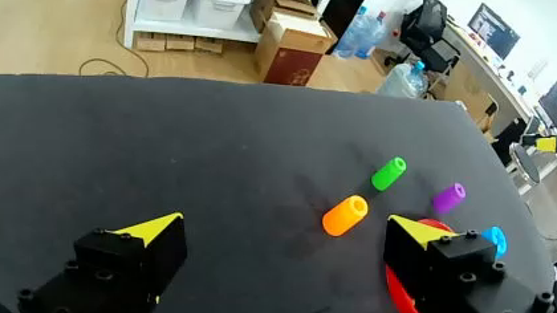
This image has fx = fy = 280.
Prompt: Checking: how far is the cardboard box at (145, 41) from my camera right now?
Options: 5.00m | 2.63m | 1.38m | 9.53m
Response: 1.38m

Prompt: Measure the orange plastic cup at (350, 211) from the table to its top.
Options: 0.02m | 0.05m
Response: 0.05m

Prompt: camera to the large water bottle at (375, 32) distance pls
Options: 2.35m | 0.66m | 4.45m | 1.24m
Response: 2.35m

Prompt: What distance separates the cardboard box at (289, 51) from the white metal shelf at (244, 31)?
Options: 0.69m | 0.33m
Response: 0.33m

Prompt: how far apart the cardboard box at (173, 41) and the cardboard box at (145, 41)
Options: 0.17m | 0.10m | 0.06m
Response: 0.17m

